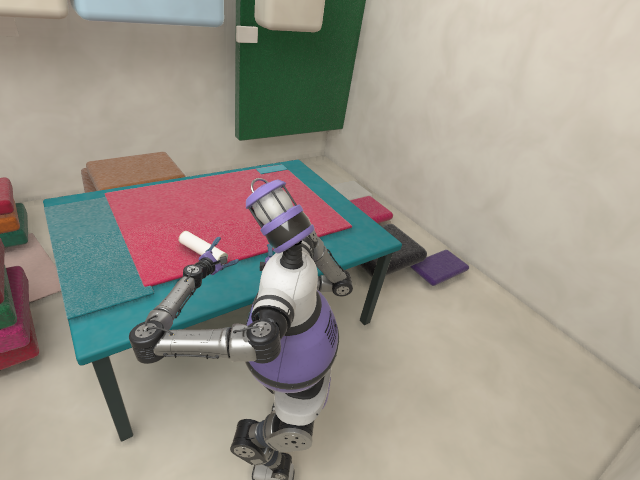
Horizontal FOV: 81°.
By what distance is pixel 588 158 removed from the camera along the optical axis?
245.4 centimetres

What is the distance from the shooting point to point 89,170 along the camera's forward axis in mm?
2659

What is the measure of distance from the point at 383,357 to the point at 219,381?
1.033 metres

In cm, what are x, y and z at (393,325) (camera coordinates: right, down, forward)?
(52.4, 61.0, 268.6)

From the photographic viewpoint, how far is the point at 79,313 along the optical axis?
1514 mm

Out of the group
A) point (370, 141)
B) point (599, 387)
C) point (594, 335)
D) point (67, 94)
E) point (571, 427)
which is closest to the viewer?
point (571, 427)

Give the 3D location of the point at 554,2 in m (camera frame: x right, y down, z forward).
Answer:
(1.494, -1.513, 2.398)

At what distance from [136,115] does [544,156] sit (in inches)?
131.03

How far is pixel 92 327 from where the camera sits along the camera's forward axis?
1489mm

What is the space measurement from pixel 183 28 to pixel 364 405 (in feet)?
10.588

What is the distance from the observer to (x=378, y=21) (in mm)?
3597

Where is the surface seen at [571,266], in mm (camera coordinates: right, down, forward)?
(1807, 190, 2704)

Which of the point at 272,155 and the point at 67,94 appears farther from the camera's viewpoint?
the point at 272,155

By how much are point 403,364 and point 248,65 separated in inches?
110.31

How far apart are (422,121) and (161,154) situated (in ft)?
7.500

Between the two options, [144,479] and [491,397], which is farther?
[491,397]

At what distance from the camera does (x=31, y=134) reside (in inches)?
117.44

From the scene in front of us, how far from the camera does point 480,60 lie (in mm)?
2880

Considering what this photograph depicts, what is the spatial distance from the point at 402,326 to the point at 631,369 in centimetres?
154.9

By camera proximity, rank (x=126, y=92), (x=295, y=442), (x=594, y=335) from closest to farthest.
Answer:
(x=295, y=442) < (x=594, y=335) < (x=126, y=92)

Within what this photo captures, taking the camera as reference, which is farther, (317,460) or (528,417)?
(528,417)

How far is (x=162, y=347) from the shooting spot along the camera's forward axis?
1.055 metres

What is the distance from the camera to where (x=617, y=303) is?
2.522 metres
